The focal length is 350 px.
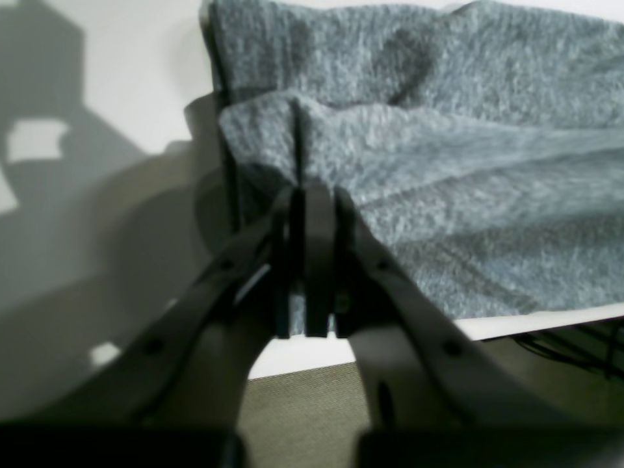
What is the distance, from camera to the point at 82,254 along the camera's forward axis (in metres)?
0.155

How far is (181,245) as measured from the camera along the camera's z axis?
0.163m

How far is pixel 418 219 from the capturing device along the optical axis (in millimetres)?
176

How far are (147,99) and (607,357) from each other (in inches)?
19.41

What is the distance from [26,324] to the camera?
0.517 ft

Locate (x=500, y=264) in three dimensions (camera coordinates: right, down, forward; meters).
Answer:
(0.110, 0.018, 0.207)

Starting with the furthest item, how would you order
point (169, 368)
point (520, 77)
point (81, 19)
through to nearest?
point (520, 77) → point (81, 19) → point (169, 368)

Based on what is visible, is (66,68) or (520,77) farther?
(520,77)

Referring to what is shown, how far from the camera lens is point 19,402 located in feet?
0.544

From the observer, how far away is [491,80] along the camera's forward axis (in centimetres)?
18.1

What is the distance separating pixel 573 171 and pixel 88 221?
0.830ft

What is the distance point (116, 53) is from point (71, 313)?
11.5 cm

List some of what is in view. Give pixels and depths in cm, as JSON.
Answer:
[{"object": "T-shirt", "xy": [474, 162], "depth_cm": 18.6}]

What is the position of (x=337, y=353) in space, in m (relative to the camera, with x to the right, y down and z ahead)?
(0.014, 0.066, 0.195)

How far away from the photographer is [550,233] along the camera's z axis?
210mm

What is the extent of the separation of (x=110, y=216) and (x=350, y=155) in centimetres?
10.7

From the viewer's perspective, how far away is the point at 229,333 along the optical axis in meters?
0.076

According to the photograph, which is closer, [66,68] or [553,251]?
[66,68]
